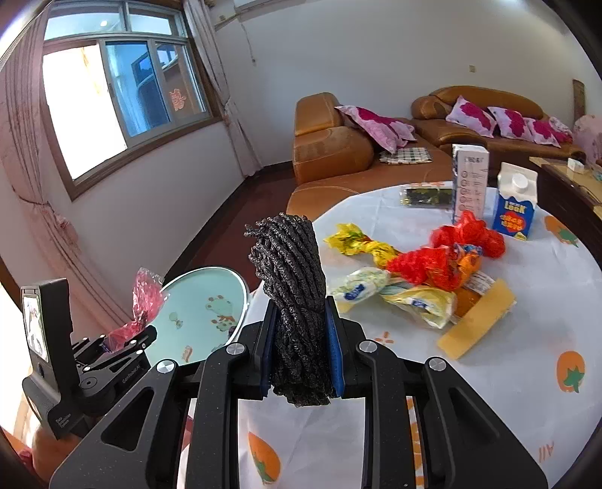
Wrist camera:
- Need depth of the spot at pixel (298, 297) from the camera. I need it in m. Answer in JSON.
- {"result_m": 0.102}
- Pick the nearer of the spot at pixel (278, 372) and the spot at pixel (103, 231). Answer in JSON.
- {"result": "spot at pixel (278, 372)"}
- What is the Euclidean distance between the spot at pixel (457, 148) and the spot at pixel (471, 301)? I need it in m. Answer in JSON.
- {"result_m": 0.218}
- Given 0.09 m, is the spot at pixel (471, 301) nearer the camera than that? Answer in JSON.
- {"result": false}
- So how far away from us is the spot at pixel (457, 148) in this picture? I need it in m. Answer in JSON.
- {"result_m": 0.258}
